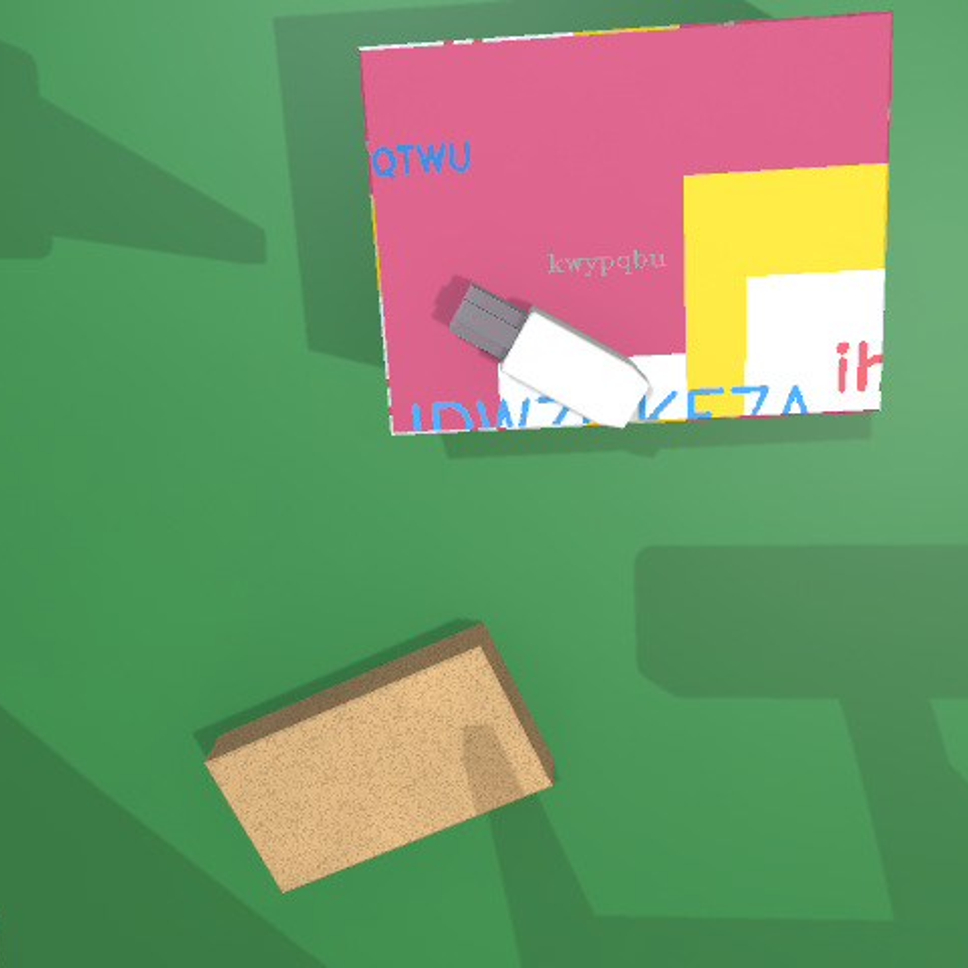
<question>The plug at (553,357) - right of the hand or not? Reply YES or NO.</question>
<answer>YES.</answer>
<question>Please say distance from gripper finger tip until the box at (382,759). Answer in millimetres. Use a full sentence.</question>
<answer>From the end effector fingertips to the box at (382,759) it is 281 millimetres.</answer>
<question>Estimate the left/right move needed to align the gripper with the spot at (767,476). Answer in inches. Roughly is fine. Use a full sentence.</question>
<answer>Compared with the fingertips, the spot at (767,476) sits off to the side by 3 inches right.</answer>
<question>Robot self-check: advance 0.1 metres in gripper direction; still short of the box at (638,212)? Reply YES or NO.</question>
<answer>YES.</answer>
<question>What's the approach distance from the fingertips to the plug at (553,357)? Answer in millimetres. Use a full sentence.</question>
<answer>The remaining forward travel before the fingers are even with the plug at (553,357) is 178 millimetres.</answer>
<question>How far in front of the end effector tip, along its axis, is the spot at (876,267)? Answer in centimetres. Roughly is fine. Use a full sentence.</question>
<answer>Only counting the approach direction, the spot at (876,267) is forward of the fingertip plane by 19 centimetres.</answer>
